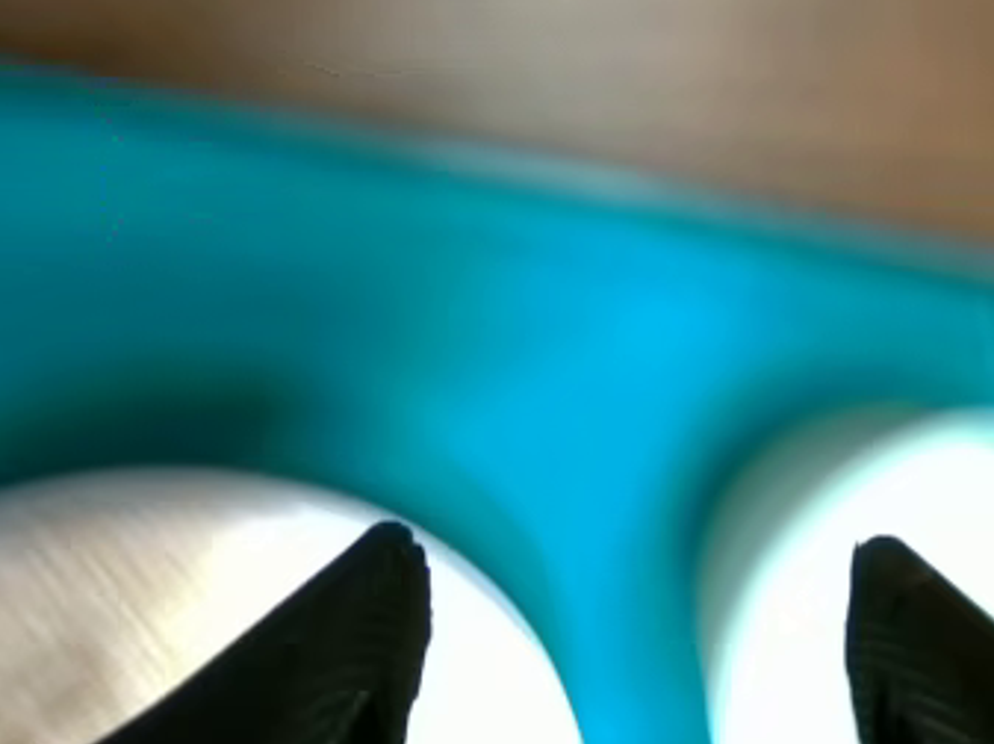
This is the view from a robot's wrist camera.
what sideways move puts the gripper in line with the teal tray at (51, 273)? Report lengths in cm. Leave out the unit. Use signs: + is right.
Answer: -11.6
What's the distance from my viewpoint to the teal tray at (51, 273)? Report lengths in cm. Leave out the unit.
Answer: 18.9
